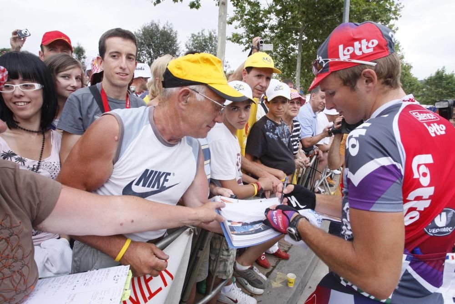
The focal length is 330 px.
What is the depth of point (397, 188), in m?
0.725
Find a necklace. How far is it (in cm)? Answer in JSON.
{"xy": [42, 145], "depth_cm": 119.2}
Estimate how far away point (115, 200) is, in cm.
81.8
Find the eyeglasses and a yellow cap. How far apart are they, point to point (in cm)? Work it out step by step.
Eyeglasses: pixel (324, 62), depth ≈ 92.1 cm
Yellow cap: pixel (200, 74), depth ≈ 95.6 cm
Gap across the image ≈ 35.0 cm
Depth gap = 95.6 − 92.1 = 3.5 cm
Straight-line distance = √(gap across the image² + depth gap²) = √(35.0² + 3.5²) = 35.2 cm
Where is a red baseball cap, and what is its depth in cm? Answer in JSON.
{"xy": [352, 48], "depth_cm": 86.5}
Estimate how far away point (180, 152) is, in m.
0.986
